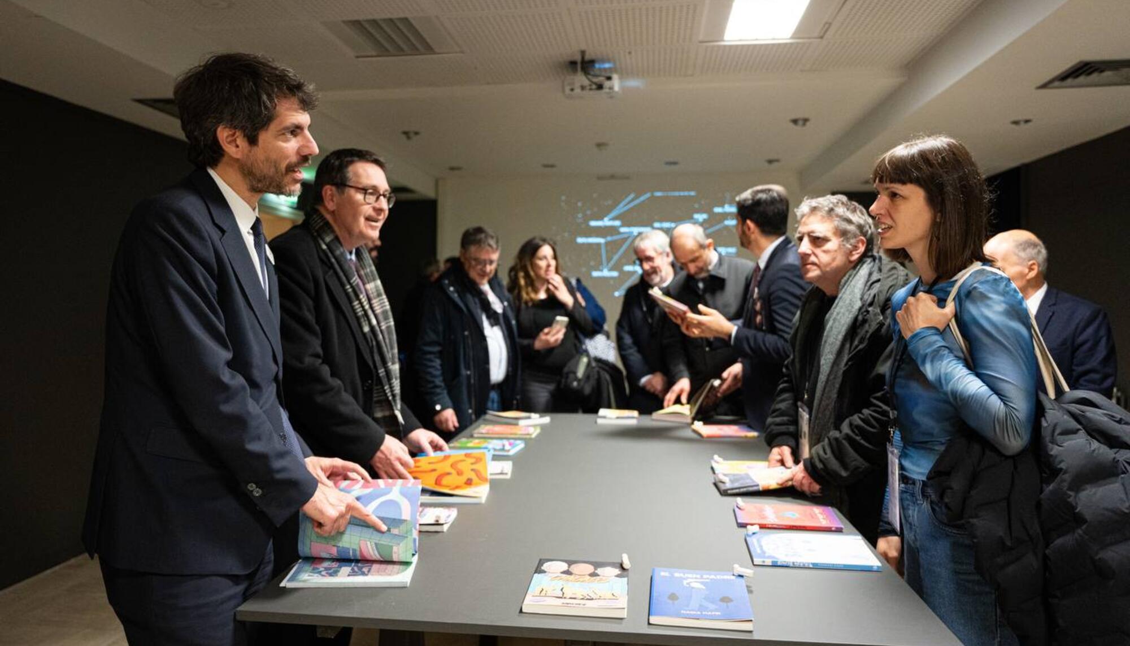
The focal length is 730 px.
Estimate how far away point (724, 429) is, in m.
2.668
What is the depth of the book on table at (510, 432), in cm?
270.5
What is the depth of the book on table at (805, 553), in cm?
144.2
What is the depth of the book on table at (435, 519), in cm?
161.6
